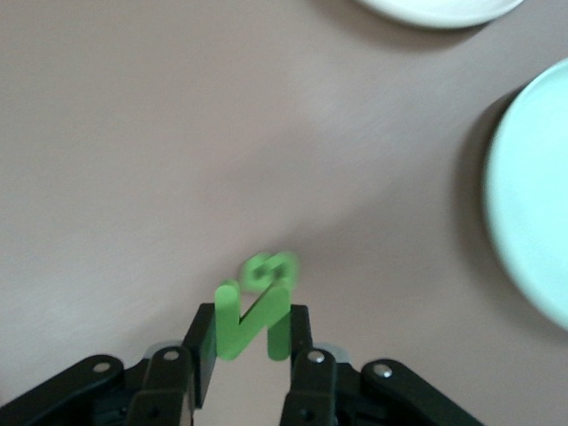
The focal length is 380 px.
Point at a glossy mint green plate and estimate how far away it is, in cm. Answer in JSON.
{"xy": [537, 164], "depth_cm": 27.1}
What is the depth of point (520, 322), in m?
0.27
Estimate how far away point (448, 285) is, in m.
0.26
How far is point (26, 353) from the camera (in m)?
0.23
